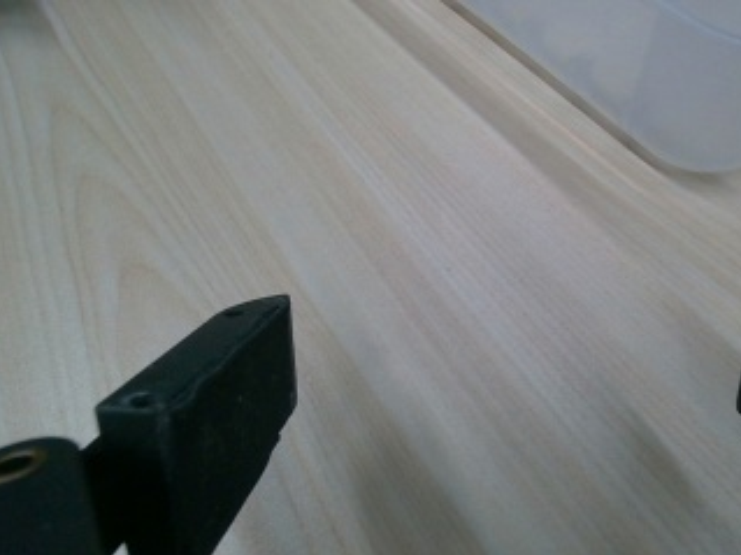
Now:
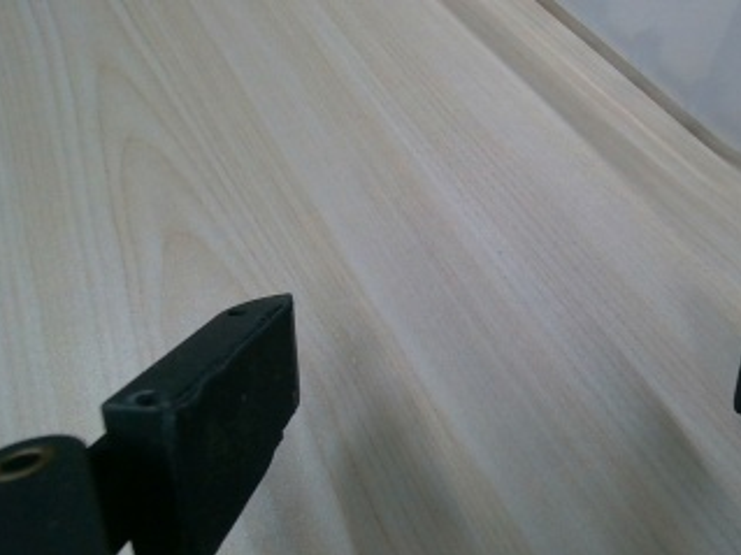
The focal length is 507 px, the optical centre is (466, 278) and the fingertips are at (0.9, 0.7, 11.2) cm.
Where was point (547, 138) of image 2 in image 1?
[491, 158]
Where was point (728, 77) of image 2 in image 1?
[652, 96]
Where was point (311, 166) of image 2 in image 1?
[265, 195]
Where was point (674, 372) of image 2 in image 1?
[633, 380]
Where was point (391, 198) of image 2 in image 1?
[343, 222]
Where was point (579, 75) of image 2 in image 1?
[521, 98]
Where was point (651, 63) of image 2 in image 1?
[586, 85]
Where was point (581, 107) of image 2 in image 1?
[524, 128]
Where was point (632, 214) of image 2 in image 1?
[574, 226]
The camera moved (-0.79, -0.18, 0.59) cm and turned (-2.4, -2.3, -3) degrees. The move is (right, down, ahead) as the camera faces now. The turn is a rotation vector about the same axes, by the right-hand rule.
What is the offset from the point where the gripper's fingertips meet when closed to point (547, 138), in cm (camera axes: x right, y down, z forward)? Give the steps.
Match in image 1: (491, 158)
Lens distortion: small
With the camera's turn undone = (491, 158) rotated by (2.4, 2.3, 3) degrees = (519, 137)
Parallax in x = 519 - 547 = -28 px
Pixels from centre = 519 - 466 = 53 px
Depth = (focal length * move right - pixels from centre * move ahead) / parallax = (507 * (-0.79) - 53 * 0.59) / (-28) = (-400.53 - 31.27) / (-28) = -431.8 / (-28) = 15.4 cm
Right of the camera = (x - centre x) * depth / focal length = (547 - 466) * 15.4 / 507 = 2.5 cm
Down from the camera = (y - centre y) * depth / focal length = (138 - 278) * 15.4 / 507 = -4.3 cm
Offset = (right, down, depth) - fingertips = (2.5, -4.3, 15.4) - (0.9, 0.7, 11.2) = (1.6, -5.0, 4.2) cm
Is that point where the fingertips would close? no
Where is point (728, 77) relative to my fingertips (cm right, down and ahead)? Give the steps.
Match in image 1: (652, 96)
Lens distortion: small
With the camera's turn undone = (652, 96) rotated by (2.4, 2.3, 3) degrees = (689, 79)
Parallax in x = 689 - 728 = -39 px
Pixels from centre = 689 - 466 = 223 px
Depth = (focal length * move right - pixels from centre * move ahead) / parallax = (507 * (-0.79) - 223 * 0.59) / (-39) = (-400.53 - 131.57) / (-39) = -532.1 / (-39) = 13.6 cm
Right of the camera = (x - centre x) * depth / focal length = (728 - 466) * 13.6 / 507 = 7.0 cm
Down from the camera = (y - centre y) * depth / focal length = (77 - 278) * 13.6 / 507 = -5.4 cm
Offset = (right, down, depth) - fingertips = (7.0, -5.4, 13.6) - (0.9, 0.7, 11.2) = (6.1, -6.1, 2.4) cm
Is that point where the fingertips would close? no
